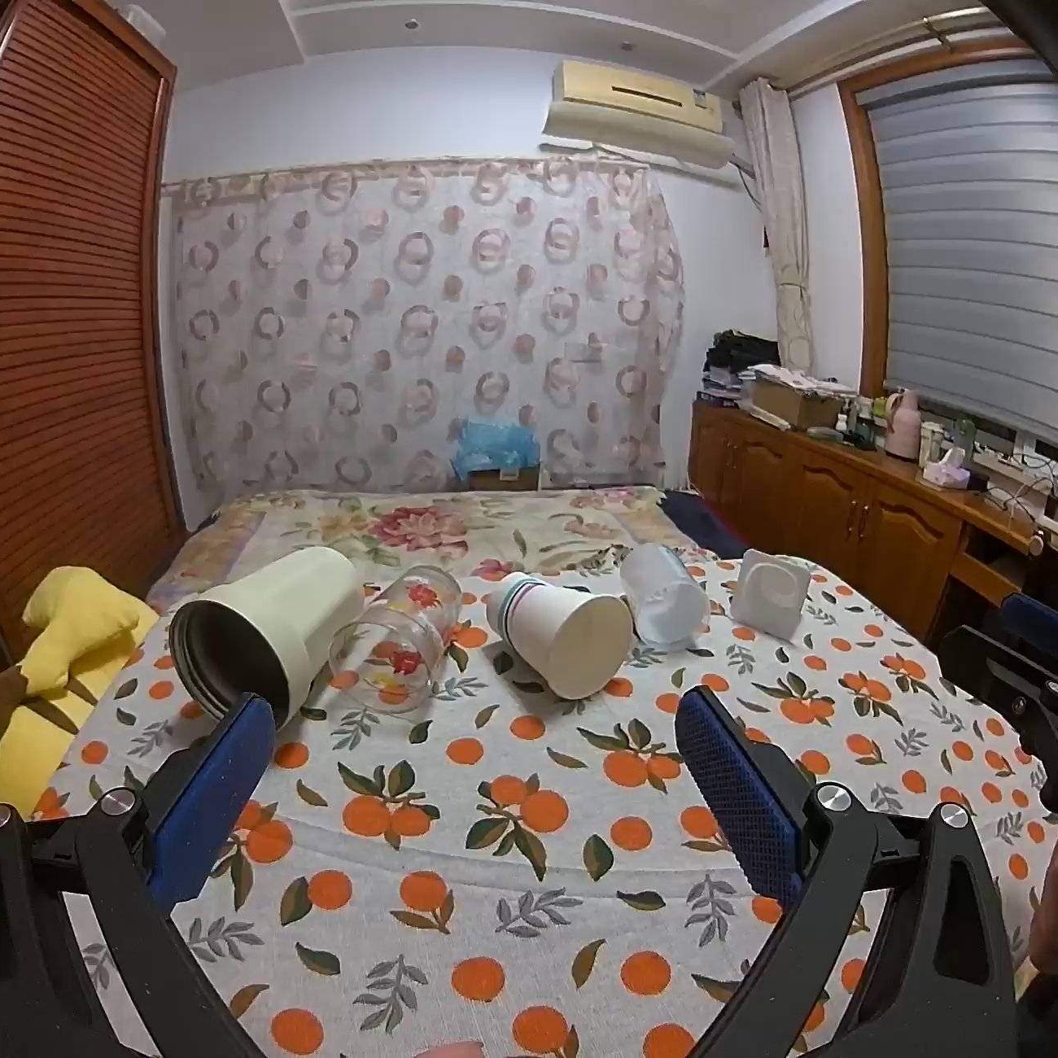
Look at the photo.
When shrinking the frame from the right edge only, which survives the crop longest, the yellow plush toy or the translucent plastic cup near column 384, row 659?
the yellow plush toy

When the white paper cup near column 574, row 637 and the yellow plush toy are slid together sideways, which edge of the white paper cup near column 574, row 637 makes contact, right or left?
left

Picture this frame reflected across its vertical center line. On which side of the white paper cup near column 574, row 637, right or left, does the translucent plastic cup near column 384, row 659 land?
right

